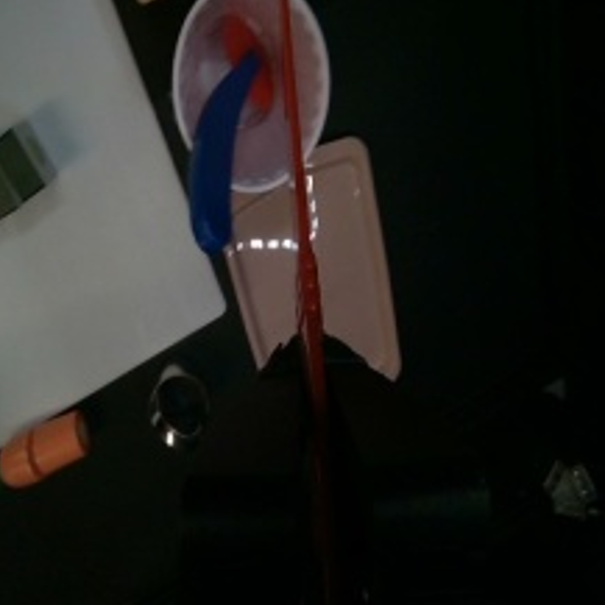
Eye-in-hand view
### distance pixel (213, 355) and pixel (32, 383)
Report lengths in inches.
6.8 inches

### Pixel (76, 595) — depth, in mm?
493 millimeters

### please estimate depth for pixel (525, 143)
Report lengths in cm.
45.9 centimeters

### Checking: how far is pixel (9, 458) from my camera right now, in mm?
386 millimeters

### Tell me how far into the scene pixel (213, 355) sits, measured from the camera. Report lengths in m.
0.444 meters

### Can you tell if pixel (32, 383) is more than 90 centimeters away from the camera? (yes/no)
no

